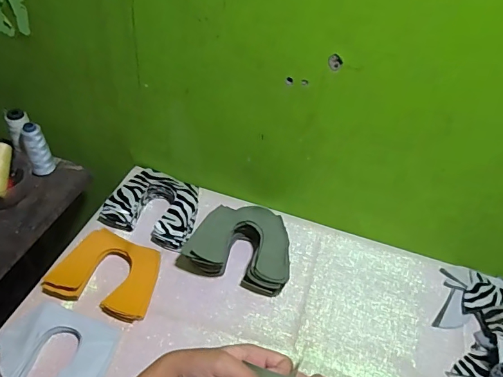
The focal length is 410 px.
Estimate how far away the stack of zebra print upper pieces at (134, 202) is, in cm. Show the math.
Opposite edges: (105, 199), (192, 233)
Physical size ≈ 17.4 cm
Size in pixels = √((192 − 105)² + (233 − 199)²) = 93 px
Depth = focal length × physical size / size in pixels = 410 × 17.4 / 93 = 76.7 cm
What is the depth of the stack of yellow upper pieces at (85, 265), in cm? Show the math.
Opposite edges: (45, 275), (147, 310)
Physical size ≈ 17.5 cm
Size in pixels = √((147 − 45)² + (310 − 275)²) = 108 px
Depth = focal length × physical size / size in pixels = 410 × 17.5 / 108 = 66.4 cm
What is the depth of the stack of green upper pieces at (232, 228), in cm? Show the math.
Opposite edges: (176, 263), (289, 262)
Physical size ≈ 20.0 cm
Size in pixels = √((289 − 176)² + (263 − 262)²) = 113 px
Depth = focal length × physical size / size in pixels = 410 × 20.0 / 113 = 72.6 cm
